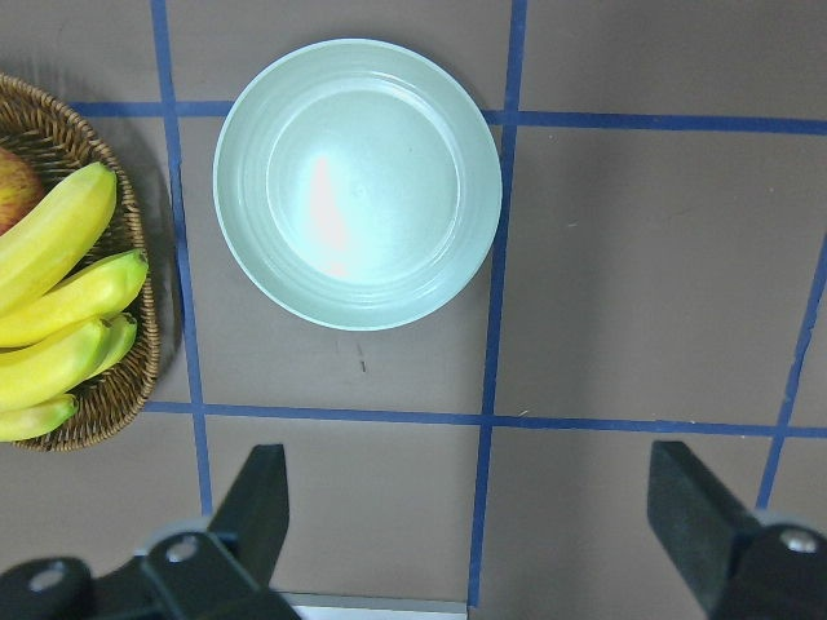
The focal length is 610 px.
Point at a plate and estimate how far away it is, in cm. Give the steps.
Location: (357, 181)
Opposite edges: (357, 39), (357, 330)
Span in pixels = 330 - 39 = 291 px
Actual span ≈ 19.5 cm
Distance from the camera = focal length · actual span / span in pixels = 610 · 19.5 / 291 = 40.9 cm
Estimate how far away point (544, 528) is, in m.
0.524
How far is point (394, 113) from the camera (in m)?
0.411
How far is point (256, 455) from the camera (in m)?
0.136
